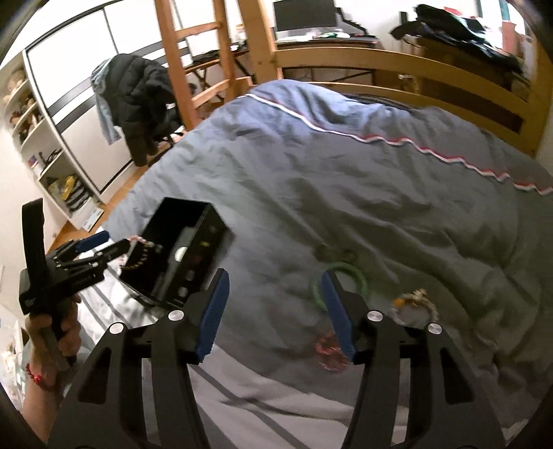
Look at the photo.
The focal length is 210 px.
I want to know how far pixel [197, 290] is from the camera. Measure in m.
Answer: roughly 0.303 meters
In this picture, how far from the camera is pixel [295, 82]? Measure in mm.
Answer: roughly 521 millimeters
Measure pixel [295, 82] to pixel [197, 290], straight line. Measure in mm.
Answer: roughly 583 millimeters
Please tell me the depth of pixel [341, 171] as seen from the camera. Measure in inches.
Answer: roughly 14.8 inches
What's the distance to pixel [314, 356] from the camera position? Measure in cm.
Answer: roughly 22.0 centimeters
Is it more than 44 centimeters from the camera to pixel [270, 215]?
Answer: no
